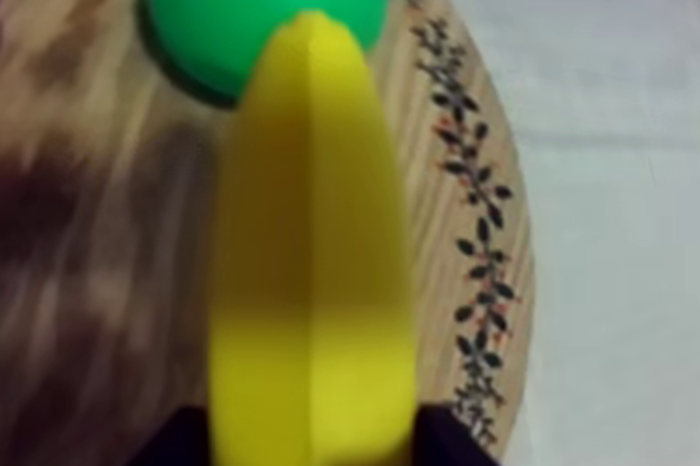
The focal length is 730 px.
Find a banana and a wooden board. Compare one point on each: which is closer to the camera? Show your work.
Banana: at (309, 227), depth ≈ 11.4 cm
Wooden board: at (30, 338), depth ≈ 17.3 cm
Depths: 11.4 < 17.3
Closer to the camera: banana
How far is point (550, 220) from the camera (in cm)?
26.9
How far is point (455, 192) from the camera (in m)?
0.235
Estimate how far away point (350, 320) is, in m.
0.116
